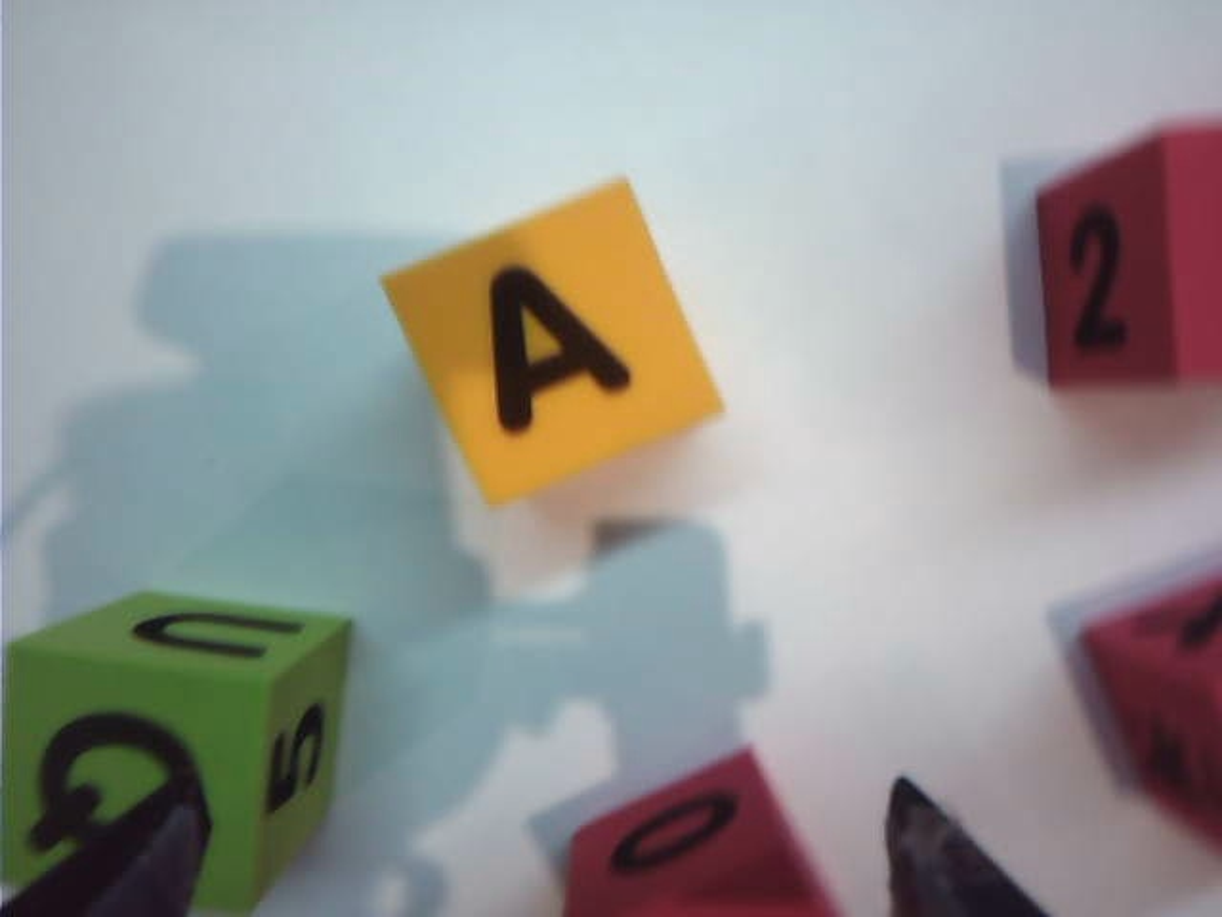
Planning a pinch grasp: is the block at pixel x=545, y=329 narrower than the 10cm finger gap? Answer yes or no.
Yes.
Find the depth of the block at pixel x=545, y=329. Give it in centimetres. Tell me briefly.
Roughly 16.2cm from the viewpoint.
